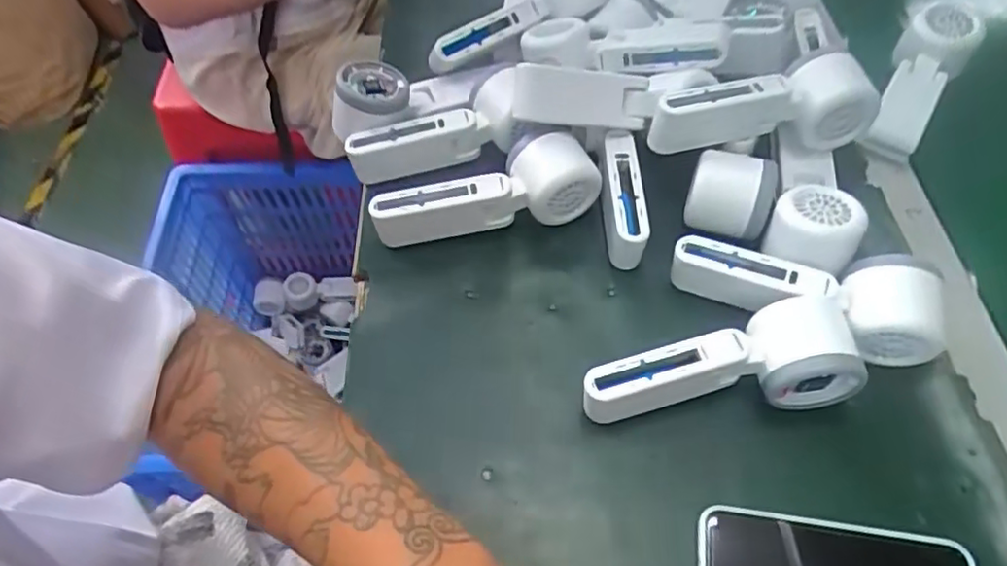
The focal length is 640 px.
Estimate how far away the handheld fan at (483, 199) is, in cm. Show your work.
Edge pixels: (380, 240), (595, 163)
True size ≈ 16.6 cm
Apparent size = √((595 - 380)² + (240 - 163)²) = 228 px
Depth = focal length × true size / apparent size = 640 × 16.6 / 228 = 46.6 cm
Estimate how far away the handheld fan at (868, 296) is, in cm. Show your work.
Edge pixels: (673, 286), (943, 311)
True size ≈ 17.6 cm
Apparent size = √((943 - 673)² + (311 - 286)²) = 271 px
Depth = focal length × true size / apparent size = 640 × 17.6 / 271 = 41.6 cm
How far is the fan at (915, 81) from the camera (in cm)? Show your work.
Edge pixels: (961, 3), (871, 150)
True size ≈ 14.2 cm
Apparent size = √((961 - 871)² + (150 - 3)²) = 172 px
Depth = focal length × true size / apparent size = 640 × 14.2 / 172 = 52.8 cm
